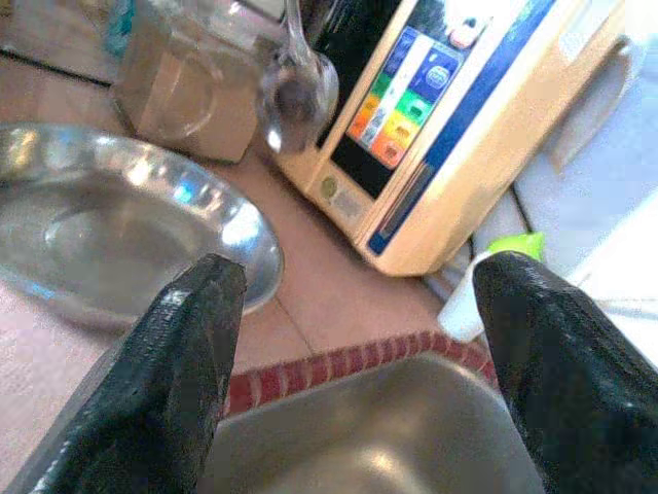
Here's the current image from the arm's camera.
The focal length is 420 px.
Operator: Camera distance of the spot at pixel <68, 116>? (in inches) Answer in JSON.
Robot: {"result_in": 14}
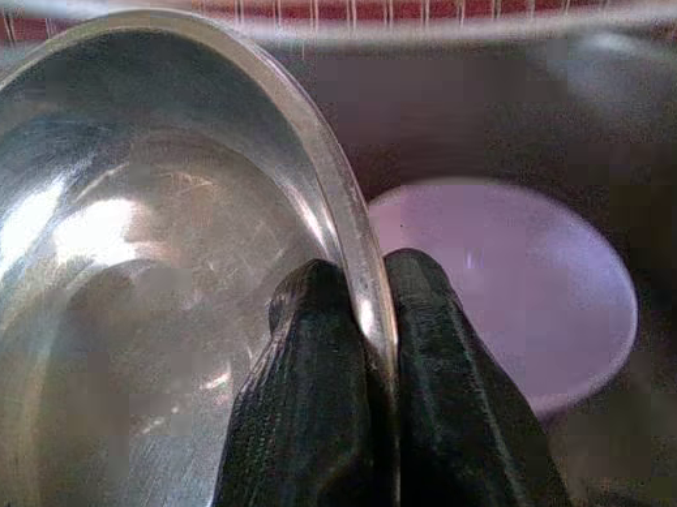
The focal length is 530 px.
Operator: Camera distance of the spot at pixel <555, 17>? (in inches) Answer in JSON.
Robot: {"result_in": 11}
